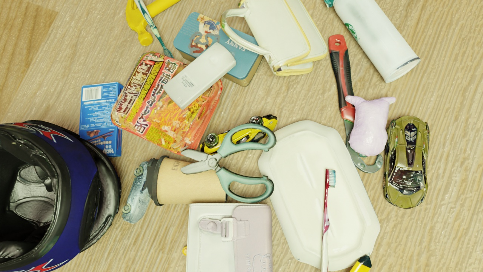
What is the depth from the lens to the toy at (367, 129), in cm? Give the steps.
Edge pixels: (370, 100), (370, 156)
Physical size parallel to the image plane: about 9.6 cm
Size in pixels = 156 - 100 = 56 px
Focal length: about 350 px
Distance from the camera = focal length * physical size / size in pixels = 350 * 9.6 / 56 = 60.0 cm
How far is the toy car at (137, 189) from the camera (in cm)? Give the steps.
Edge pixels: (147, 162), (128, 222)
Physical size parallel to the image plane: about 12.1 cm
Size in pixels = sqrt((147 - 128)^2 + (222 - 162)^2) = 63 px
Distance from the camera = focal length * physical size / size in pixels = 350 * 12.1 / 63 = 67.2 cm
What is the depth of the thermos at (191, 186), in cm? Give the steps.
Edge pixels: (145, 182), (218, 178)
Physical size parallel to the image plane: about 13.2 cm
Size in pixels = sqrt((218 - 145)^2 + (182 - 178)^2) = 73 px
Distance from the camera = focal length * physical size / size in pixels = 350 * 13.2 / 73 = 63.3 cm
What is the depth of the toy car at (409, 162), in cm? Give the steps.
Edge pixels: (407, 115), (404, 208)
Physical size parallel to the image plane: about 15.7 cm
Size in pixels = sqrt((407 - 404)^2 + (208 - 115)^2) = 93 px
Distance from the camera = focal length * physical size / size in pixels = 350 * 15.7 / 93 = 59.1 cm
